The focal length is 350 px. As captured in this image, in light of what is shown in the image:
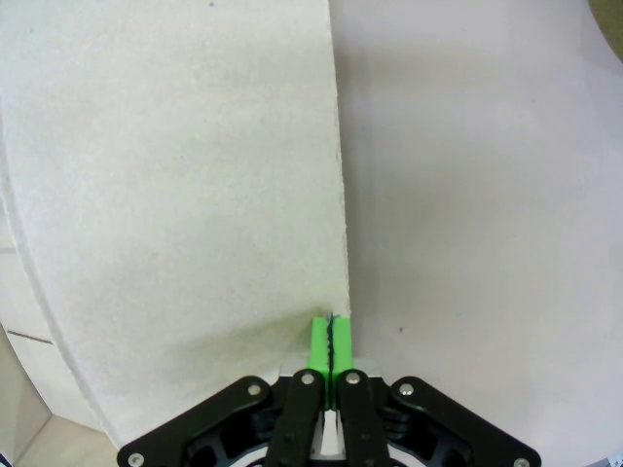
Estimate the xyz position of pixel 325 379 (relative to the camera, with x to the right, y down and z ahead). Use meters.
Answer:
(0.004, 0.044, 0.107)

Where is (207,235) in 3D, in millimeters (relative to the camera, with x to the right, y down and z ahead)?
(-39, -3, 124)

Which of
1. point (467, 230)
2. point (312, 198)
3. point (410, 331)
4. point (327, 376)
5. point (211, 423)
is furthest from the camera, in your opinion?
point (410, 331)

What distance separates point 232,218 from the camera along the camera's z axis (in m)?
0.126

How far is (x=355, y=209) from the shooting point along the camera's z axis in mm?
171

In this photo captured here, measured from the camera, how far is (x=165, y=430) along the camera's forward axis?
78 mm

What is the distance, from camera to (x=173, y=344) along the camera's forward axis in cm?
13.1

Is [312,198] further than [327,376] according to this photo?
Yes

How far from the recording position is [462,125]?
149mm

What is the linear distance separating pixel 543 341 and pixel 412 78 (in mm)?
184

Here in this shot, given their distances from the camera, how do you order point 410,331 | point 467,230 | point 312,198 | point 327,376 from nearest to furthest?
point 327,376 → point 312,198 → point 467,230 → point 410,331

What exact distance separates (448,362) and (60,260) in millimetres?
216

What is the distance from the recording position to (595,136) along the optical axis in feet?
0.456

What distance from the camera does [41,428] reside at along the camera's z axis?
269mm

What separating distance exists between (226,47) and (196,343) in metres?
0.116

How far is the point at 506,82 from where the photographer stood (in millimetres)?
138

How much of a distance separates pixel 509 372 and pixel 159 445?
22.0 centimetres

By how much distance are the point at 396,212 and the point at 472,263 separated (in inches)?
2.06

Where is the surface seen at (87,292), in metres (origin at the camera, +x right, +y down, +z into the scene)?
(-0.085, 0.019, 0.111)

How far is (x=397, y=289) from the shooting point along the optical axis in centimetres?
18.5

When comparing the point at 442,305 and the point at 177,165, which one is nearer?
the point at 177,165

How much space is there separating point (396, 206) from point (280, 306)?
7.6 centimetres

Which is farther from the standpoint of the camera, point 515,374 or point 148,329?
point 515,374
